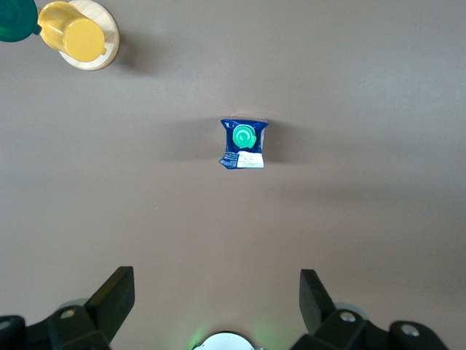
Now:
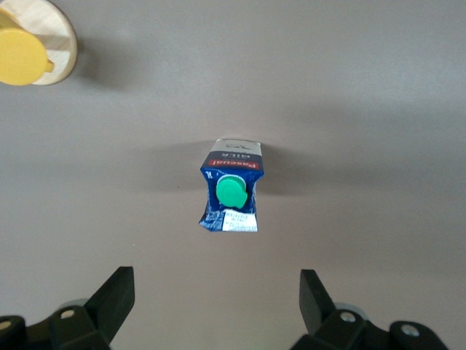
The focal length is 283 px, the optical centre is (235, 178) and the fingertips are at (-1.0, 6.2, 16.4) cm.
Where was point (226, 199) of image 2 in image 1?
[240, 142]
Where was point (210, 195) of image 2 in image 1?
[227, 139]
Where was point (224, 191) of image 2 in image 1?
[239, 136]
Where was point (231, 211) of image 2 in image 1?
[244, 152]
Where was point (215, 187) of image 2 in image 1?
[231, 134]
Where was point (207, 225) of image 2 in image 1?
[225, 163]
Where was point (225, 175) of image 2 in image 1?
[239, 125]
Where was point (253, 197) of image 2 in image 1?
[260, 141]
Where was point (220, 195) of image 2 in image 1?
[235, 139]
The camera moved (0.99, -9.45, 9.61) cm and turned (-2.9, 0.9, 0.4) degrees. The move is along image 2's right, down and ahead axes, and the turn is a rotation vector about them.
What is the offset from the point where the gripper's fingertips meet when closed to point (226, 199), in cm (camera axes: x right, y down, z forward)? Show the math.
Match in image 1: (240, 142)
Lens distortion: small
With the camera's turn undone = (240, 142) rotated by (2.9, -0.9, -0.4) degrees = (235, 127)
Disparity in y = 127 − 199 = -72 px
Pixels from centre = 127 − 178 = -51 px
Depth = (focal length × move down − pixels from centre × move ahead) ÷ disparity = (283 × (-9.45) − (-51) × 9.61) ÷ (-72) = (-2674.35 − (-490.11)) ÷ (-72) = -2184.24 ÷ (-72) = 30.3 cm
Right of the camera = (x − centre x) × depth ÷ focal length = (226 − 235) × 30.3 ÷ 283 = -1.0 cm
Down from the camera = (y − centre y) × depth ÷ focal length = (199 − 178) × 30.3 ÷ 283 = 2.2 cm
Offset = (right, down, depth) − fingertips = (-1.0, 2.2, 30.3) − (-1.0, 6.2, 16.4) = (0.0, -4.0, 13.9) cm
Between the fingers? no
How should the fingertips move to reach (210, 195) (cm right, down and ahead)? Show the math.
Match in image 1: (227, 139)
Lens distortion: small
With the camera's turn undone = (227, 139) rotated by (2.9, -0.9, -0.4) degrees = (222, 124)
Disparity in y = 124 − 195 = -71 px
Pixels from centre = 124 − 178 = -54 px
Depth = (focal length × move down − pixels from centre × move ahead) ÷ disparity = (283 × (-9.45) − (-54) × 9.61) ÷ (-71) = (-2674.35 − (-518.94)) ÷ (-71) = -2155.41 ÷ (-71) = 30.4 cm
Right of the camera = (x − centre x) × depth ÷ focal length = (210 − 235) × 30.4 ÷ 283 = -2.7 cm
Down from the camera = (y − centre y) × depth ÷ focal length = (195 − 178) × 30.4 ÷ 283 = 1.8 cm
Offset = (right, down, depth) − fingertips = (-2.7, 1.8, 30.4) − (-1.0, 6.2, 16.4) = (-1.7, -4.4, 14.0) cm
Between the fingers? no
